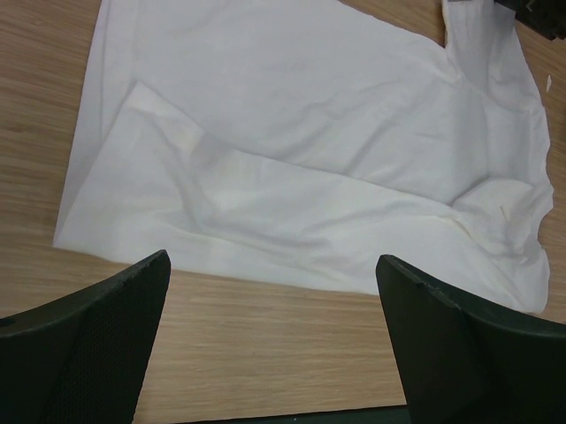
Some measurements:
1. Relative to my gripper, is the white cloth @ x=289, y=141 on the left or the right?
Right, no doubt.
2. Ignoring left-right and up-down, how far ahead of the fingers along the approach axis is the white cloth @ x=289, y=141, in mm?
About 216 millimetres along the axis.
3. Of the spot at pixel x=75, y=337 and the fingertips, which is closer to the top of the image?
The fingertips are nearer the top of the image than the spot at pixel x=75, y=337.
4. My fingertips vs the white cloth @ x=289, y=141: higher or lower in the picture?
In the picture, the fingertips appear lower than the white cloth @ x=289, y=141.
